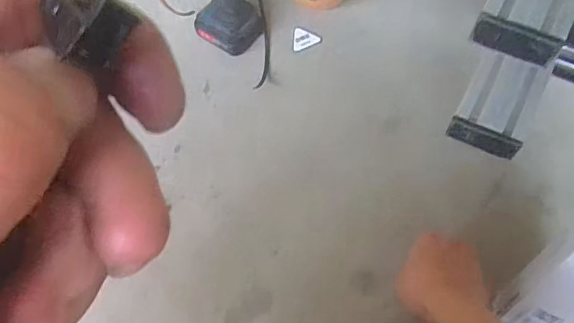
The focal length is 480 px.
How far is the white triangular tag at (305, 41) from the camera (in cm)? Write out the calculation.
Endpoints: (292, 39), (322, 39)
Actual size ≈ 4.6 cm
Size in the image = 322 − 292 = 30 px
Distance from the camera = focal length × actual size / size in the image = 480 × 4.6 / 30 = 73.6 cm
